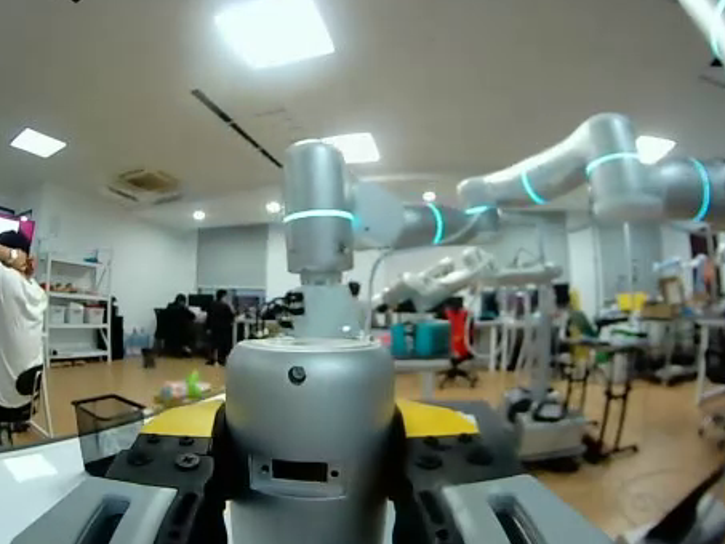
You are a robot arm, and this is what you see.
1. Figure out whether the point at <437, 116> or the point at <504, 306> is nearer the camera. Reply in plain English.
In the depth comparison of the point at <504, 306> and the point at <437, 116>, the closer one is the point at <437, 116>.
2. Need depth of the point at <279, 186> from the camera. Reply in plain English.
The point at <279, 186> appears at a camera distance of 14 feet.
3. Find the real distance, not the image one, between the point at <404, 98> and the point at <279, 186>. Reply in plain English.
Straight-line distance, the point at <404, 98> to the point at <279, 186>: 8 feet.
4. Estimate depth: the point at <269, 202>. Reply in plain English.
The distance between the camera and the point at <269, 202> comes out to 16 feet.
5. In this picture, how far from the camera is the point at <404, 98>? Reply in plain English.
The point at <404, 98> sits 8 feet from the camera.
6. What's the as-the-crow-flies distance from the point at <504, 306> to the point at <269, 202>? Reply in plain English.
A straight line from the point at <504, 306> to the point at <269, 202> would be 12 feet long.
